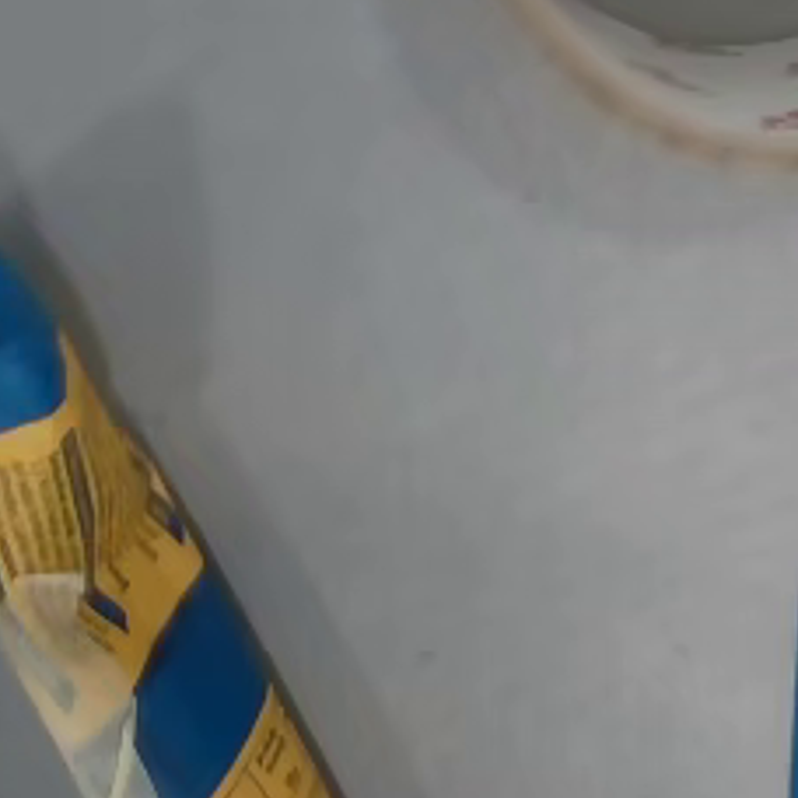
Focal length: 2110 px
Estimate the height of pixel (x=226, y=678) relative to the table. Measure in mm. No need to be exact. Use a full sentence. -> Relative to the table, the height of pixel (x=226, y=678) is 19 millimetres.
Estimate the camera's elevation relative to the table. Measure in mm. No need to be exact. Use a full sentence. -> The lens's height over the table is 297 millimetres.
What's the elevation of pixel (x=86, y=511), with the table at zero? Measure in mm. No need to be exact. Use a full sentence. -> Pixel (x=86, y=511) is 30 millimetres above the table.
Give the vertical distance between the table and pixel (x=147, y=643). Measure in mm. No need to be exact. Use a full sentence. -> Relative to the table, the height of pixel (x=147, y=643) is 24 millimetres.
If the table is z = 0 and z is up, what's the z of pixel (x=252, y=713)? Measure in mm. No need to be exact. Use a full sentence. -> Relative to the table, the height of pixel (x=252, y=713) is 19 millimetres.
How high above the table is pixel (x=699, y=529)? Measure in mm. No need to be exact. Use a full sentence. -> Pixel (x=699, y=529) is 0 millimetres above the table.
